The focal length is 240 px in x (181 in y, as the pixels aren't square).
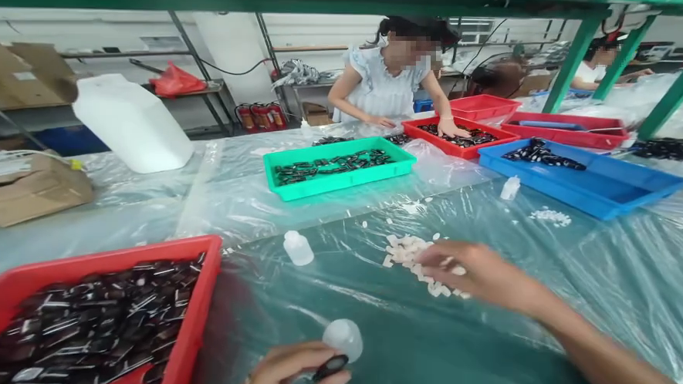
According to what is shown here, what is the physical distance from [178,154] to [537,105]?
153.5cm

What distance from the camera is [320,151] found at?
82.4 centimetres

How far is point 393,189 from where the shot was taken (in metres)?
0.596

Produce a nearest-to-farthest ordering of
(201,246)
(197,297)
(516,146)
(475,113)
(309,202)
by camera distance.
(197,297)
(201,246)
(309,202)
(516,146)
(475,113)

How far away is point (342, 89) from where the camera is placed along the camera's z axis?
3.115ft

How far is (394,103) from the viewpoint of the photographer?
3.450ft

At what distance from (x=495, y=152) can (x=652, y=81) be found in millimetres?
786

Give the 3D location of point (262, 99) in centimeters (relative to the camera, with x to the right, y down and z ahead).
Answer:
(-90.0, -145.0, 295.4)

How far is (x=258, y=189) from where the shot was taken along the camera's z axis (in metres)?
0.660

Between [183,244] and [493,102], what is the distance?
1382 mm

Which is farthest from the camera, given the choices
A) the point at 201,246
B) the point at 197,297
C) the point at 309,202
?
the point at 309,202

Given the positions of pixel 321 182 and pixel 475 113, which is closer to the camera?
pixel 321 182

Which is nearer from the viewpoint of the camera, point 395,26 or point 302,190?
point 302,190

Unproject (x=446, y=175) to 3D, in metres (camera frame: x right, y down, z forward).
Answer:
(0.255, -0.054, 0.548)

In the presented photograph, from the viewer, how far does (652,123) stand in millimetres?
569

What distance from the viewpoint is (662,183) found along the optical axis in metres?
0.428

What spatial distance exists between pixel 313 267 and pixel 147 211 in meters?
0.445

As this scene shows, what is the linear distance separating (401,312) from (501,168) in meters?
0.533

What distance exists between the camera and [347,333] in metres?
0.253

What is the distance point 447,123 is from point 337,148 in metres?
0.429

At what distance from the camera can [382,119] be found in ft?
3.244

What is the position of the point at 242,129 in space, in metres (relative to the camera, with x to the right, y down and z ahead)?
(-1.258, -1.091, 3.364)

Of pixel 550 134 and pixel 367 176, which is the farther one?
pixel 550 134
